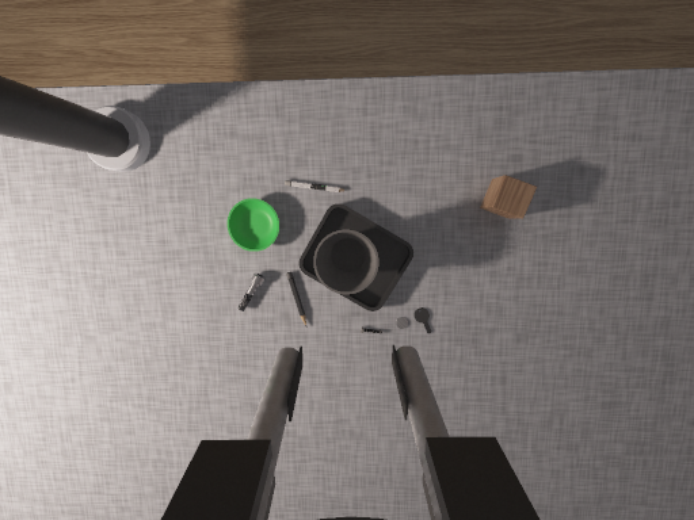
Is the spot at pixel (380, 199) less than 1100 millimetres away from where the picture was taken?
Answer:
yes
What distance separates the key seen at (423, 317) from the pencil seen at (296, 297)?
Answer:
about 199 millimetres
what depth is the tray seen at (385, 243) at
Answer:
about 474 millimetres
